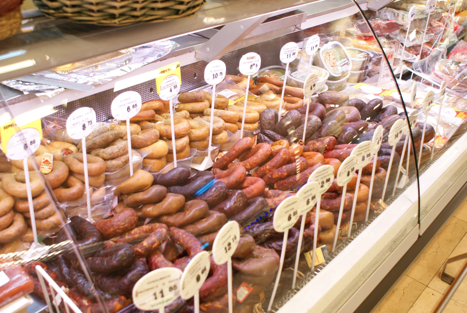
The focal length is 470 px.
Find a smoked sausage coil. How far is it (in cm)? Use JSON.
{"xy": [234, 153], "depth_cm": 120.2}
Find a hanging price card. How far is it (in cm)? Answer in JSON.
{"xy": [195, 275], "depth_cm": 80.7}
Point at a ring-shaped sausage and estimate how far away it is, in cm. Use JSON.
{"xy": [91, 164], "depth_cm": 108.5}
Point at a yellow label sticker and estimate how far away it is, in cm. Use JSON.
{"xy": [167, 73], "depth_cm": 110.8}
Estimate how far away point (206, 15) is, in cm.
87.3
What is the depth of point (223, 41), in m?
1.36
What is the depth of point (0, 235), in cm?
86.1
